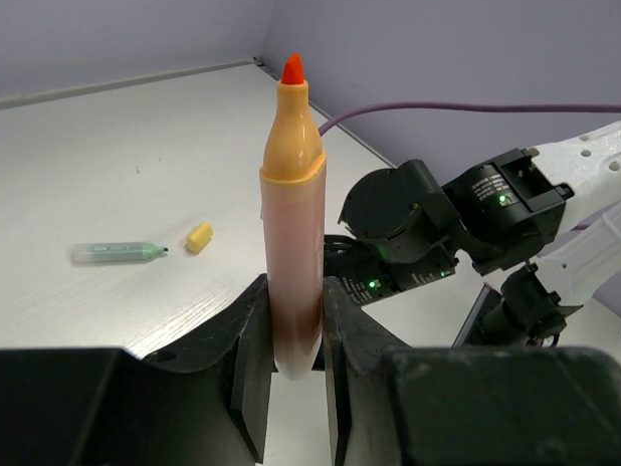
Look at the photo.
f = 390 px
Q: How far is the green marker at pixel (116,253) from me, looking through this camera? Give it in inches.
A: 18.3
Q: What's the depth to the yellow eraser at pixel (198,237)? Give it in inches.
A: 20.2
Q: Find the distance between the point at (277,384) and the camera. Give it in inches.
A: 17.3
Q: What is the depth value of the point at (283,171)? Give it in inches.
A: 3.9
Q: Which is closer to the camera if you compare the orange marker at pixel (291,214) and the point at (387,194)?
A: orange marker at pixel (291,214)
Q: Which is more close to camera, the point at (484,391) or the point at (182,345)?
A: point at (484,391)
